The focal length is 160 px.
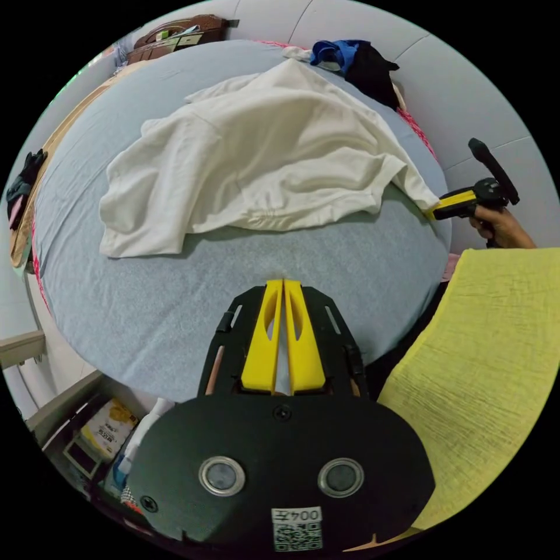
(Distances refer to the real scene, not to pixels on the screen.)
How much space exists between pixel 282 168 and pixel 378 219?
7.31 inches

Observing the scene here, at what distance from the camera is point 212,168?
0.512 feet

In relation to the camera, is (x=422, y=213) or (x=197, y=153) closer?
(x=197, y=153)

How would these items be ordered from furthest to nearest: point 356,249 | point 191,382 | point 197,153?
point 356,249
point 191,382
point 197,153

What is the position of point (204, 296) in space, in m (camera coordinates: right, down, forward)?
(-0.095, 0.013, 0.182)

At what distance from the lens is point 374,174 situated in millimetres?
213

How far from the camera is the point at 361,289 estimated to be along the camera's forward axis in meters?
0.234

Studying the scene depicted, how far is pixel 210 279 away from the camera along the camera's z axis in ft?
0.605

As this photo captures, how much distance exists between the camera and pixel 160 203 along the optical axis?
0.166 meters

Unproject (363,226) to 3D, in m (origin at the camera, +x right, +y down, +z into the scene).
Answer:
(0.130, -0.098, 0.240)

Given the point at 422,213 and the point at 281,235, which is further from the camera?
the point at 422,213

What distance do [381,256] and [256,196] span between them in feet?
0.720

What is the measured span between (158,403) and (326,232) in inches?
13.77

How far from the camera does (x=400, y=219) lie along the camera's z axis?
0.267 meters

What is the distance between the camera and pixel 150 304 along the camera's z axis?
0.165 metres

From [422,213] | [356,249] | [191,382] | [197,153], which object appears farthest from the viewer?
[422,213]

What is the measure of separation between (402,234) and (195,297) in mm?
370

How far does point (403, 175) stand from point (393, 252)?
0.528ft

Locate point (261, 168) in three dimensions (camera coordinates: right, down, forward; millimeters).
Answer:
(-32, -168, 199)

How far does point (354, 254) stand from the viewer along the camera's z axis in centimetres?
23.3

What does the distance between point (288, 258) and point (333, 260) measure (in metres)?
0.067

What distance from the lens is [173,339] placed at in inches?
6.74
